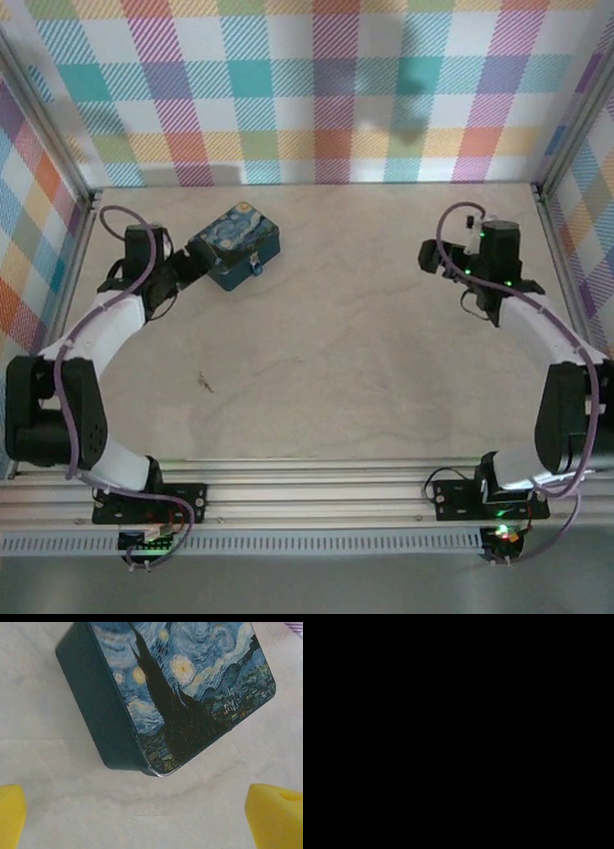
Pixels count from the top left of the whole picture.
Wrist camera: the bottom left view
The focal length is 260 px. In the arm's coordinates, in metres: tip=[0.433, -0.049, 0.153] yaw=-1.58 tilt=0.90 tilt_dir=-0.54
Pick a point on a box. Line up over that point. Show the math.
Box: pixel (170, 672)
Spot straight below the gripper: (42, 786)
Gap right in the picture: about 0.064 m
Gap up in the picture: about 0.080 m
Picture right, in the arm's axes = (cos(yaw), sin(yaw)) = (cos(-1.58), sin(-1.58)) = (-0.009, -1.000)
Picture up, in the arm's axes = (-sin(yaw), cos(yaw)) = (1.000, -0.009)
Move = gap right * picture right + gap up * picture up = 0.064 * (-0.009, -1.000) + 0.080 * (1.000, -0.009) = (0.079, -0.065) m
Goal = tip + move = (0.433, -0.049) + (0.079, -0.065) = (0.512, -0.114) m
Distance to move = sqrt(0.079^2 + (-0.065)^2) = 0.102 m
Already lined up (within 0.02 m)? 0.102 >= 0.02, so no
